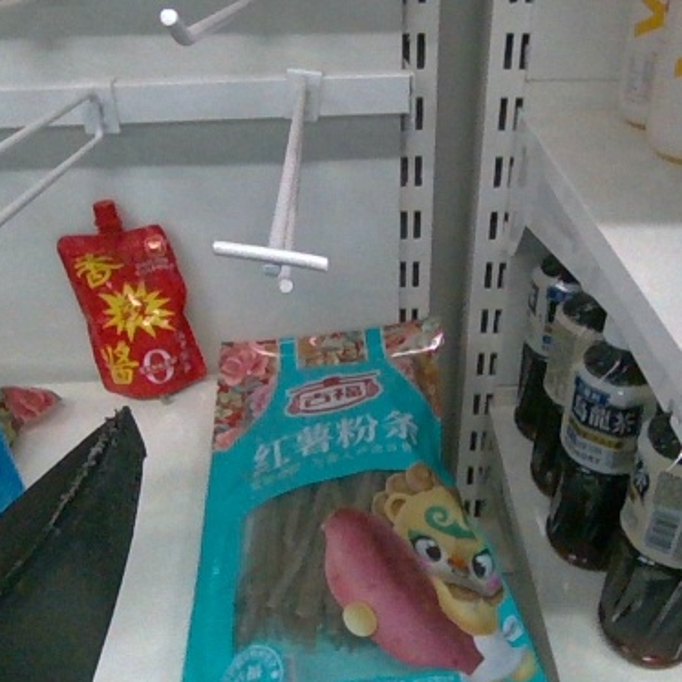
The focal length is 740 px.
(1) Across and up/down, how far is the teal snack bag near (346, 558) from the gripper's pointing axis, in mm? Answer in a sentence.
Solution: Move the gripper 24 millimeters to the left and 296 millimeters down.
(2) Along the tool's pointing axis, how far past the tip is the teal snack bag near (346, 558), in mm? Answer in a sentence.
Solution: The axial distance from the jaws to the teal snack bag near (346, 558) is 219 millimeters.
